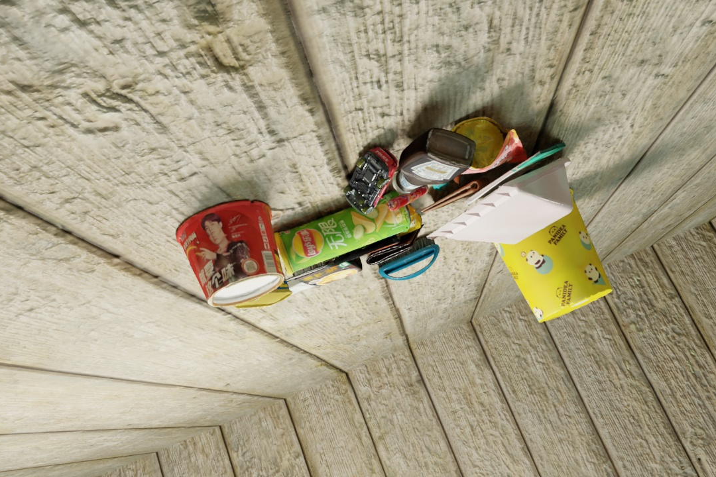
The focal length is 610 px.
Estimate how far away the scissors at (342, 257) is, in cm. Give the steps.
Edge pixels: (287, 279), (398, 238)
True span across the line of sight ≈ 20.4 cm
Span in pixels = √((398 − 287)² + (279 − 238)²) = 118 px
Depth = focal length × true span / span in pixels = 610 × 20.4 / 118 = 105.5 cm
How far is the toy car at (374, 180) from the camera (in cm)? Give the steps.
Edge pixels: (387, 149), (356, 210)
True span across the line of sight ≈ 9.8 cm
Span in pixels = √((387 − 356)² + (210 − 149)²) = 68 px
Depth = focal length × true span / span in pixels = 610 × 9.8 / 68 = 87.9 cm
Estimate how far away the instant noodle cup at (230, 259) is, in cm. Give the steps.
Edge pixels: (218, 203), (245, 301)
True span across the line of sight ≈ 14.2 cm
Span in pixels = √((245 − 218)² + (301 − 203)²) = 102 px
Depth = focal length × true span / span in pixels = 610 × 14.2 / 102 = 84.9 cm
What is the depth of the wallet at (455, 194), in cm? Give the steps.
Edge pixels: (424, 213), (485, 178)
True span across the line of sight ≈ 12.6 cm
Span in pixels = √((485 − 424)² + (213 − 178)²) = 70 px
Depth = focal length × true span / span in pixels = 610 × 12.6 / 70 = 109.8 cm
